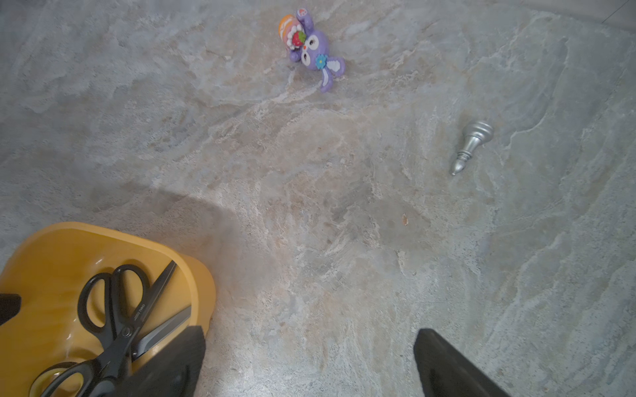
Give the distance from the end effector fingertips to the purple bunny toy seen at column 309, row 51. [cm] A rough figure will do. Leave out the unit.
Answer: 28
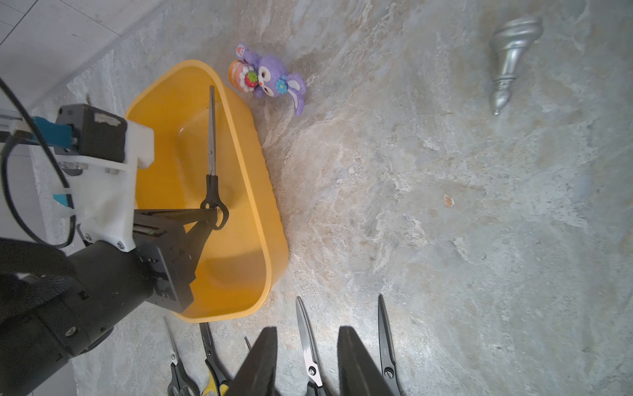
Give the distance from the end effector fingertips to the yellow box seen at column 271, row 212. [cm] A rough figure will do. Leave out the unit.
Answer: 17
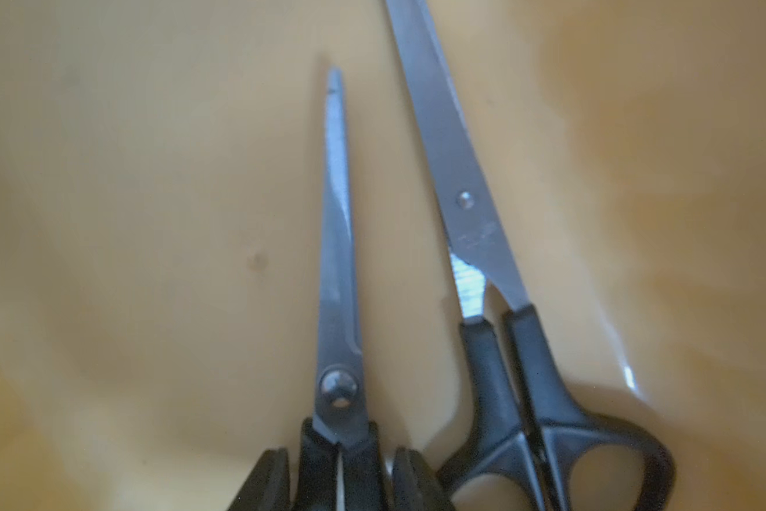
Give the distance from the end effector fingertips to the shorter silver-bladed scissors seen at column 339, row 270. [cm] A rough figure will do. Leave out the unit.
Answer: 5
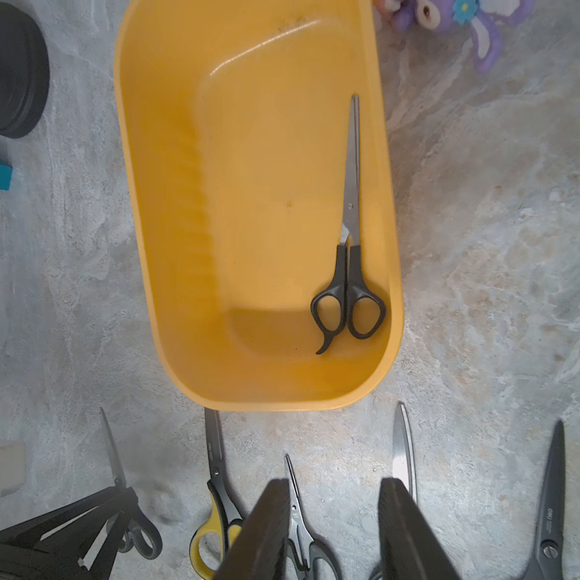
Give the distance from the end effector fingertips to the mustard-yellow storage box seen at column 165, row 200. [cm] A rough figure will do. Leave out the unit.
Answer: 22
